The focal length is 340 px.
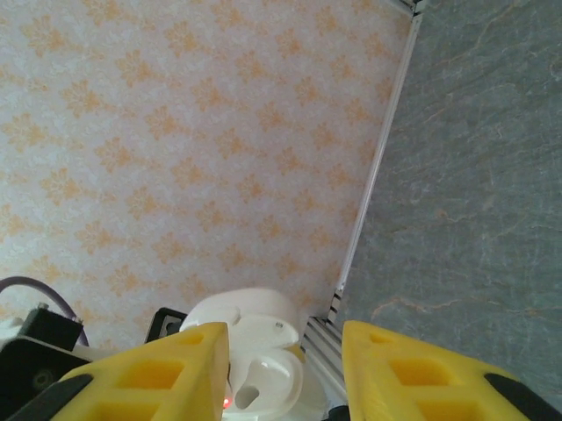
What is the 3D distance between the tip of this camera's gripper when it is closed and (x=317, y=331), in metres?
0.698

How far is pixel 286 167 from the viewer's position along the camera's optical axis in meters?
0.694

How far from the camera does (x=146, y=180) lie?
0.590 meters

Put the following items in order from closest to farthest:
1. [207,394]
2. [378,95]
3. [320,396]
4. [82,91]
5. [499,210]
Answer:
[207,394], [320,396], [499,210], [82,91], [378,95]

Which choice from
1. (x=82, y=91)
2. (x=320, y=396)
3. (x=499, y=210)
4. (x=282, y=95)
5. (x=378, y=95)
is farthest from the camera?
(x=378, y=95)

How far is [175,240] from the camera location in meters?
0.629

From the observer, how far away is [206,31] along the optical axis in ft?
1.922

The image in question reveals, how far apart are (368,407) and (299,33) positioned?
27.39 inches

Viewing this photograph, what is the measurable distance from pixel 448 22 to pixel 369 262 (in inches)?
17.66

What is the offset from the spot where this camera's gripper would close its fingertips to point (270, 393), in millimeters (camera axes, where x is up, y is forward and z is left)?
(-23, 13, 5)

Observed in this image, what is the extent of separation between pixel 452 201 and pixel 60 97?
61.6 cm

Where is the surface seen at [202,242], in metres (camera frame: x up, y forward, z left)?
(-0.066, 0.650, 0.156)

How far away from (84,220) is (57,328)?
467 millimetres

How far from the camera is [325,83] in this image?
695 millimetres

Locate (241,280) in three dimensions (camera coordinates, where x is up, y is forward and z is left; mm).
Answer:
(-148, 699, 87)

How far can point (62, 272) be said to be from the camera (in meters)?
0.562

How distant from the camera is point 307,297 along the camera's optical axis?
30.43 inches

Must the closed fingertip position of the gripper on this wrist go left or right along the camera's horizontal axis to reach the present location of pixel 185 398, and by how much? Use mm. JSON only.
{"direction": "left", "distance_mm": 17}

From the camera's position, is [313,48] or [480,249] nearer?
[480,249]

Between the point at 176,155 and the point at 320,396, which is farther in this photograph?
the point at 176,155

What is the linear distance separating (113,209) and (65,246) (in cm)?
9.5

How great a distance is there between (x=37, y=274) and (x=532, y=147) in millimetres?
743

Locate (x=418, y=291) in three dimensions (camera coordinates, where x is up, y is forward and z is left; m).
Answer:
(-0.132, 0.535, -0.210)

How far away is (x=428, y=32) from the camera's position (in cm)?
62.9

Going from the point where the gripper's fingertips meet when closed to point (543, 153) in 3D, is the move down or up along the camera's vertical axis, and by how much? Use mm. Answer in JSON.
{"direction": "up", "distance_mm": 102}

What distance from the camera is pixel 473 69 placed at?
52.6 cm
